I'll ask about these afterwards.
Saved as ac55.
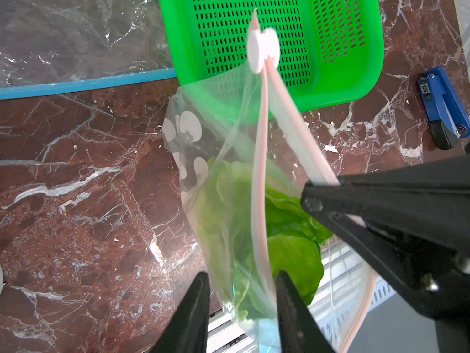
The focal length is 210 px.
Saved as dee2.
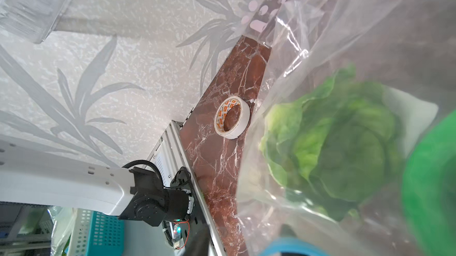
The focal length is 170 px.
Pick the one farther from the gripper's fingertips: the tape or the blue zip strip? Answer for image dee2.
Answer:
the tape
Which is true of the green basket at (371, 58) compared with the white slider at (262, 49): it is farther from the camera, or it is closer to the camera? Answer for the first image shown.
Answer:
farther
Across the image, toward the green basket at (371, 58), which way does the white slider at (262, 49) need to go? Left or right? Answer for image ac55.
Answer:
right
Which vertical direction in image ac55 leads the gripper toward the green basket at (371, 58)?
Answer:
up
